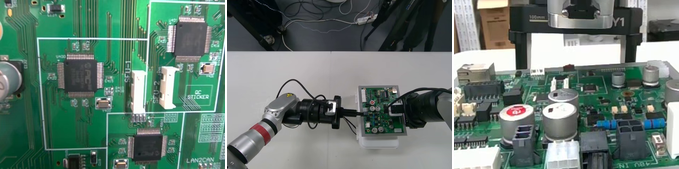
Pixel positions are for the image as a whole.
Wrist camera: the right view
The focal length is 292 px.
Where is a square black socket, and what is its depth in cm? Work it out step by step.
Location: (630, 138)
Edges: (631, 119), (631, 160)
Span in pixels = 160 - 119 = 41 px
True span ≈ 2.0 cm
Distance = focal length · true span / span in pixels = 292 · 2.0 / 41 = 14.2 cm
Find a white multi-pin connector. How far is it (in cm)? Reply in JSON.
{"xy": [564, 159], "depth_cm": 13.4}
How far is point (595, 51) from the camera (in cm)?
78.9
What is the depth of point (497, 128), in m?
0.17
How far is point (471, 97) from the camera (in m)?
0.21
